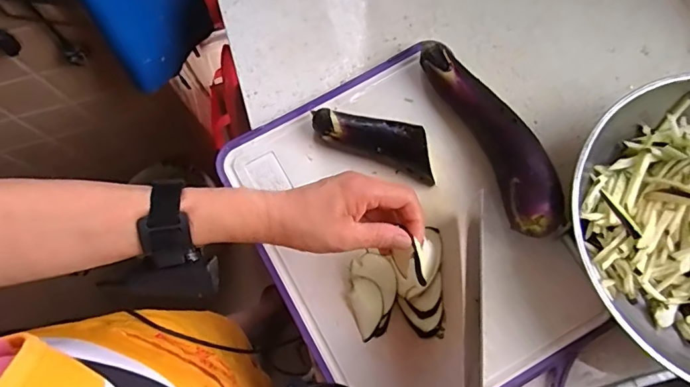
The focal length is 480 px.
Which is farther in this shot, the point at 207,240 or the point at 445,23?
the point at 445,23

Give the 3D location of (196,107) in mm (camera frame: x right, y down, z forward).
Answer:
(-305, -178, 987)

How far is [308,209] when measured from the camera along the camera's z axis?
383 mm

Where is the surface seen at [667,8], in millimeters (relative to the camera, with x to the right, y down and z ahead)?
(392, -225, 583)

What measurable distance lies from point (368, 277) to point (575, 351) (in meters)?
0.223

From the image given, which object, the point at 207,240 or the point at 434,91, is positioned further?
the point at 434,91

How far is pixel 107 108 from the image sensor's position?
35.76 inches

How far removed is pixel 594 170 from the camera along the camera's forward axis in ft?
1.677

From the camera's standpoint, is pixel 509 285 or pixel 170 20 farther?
pixel 170 20

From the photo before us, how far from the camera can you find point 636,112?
19.71 inches

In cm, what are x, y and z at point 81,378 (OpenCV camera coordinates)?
(-13.6, 9.6, 24.9)

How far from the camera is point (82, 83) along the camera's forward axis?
79.4 cm

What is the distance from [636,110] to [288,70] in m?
0.387

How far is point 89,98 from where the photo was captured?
84.2cm

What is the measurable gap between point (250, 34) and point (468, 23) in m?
0.270

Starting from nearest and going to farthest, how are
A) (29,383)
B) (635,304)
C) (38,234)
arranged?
(29,383), (38,234), (635,304)

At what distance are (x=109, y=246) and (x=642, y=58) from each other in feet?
1.999

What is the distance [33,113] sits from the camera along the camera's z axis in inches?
33.01

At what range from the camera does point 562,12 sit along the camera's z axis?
0.589m

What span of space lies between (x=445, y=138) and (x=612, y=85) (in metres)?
0.218

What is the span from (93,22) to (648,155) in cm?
66.6

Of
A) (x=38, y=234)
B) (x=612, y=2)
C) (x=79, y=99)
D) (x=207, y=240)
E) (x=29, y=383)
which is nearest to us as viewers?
(x=29, y=383)

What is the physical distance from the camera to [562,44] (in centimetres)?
58.2
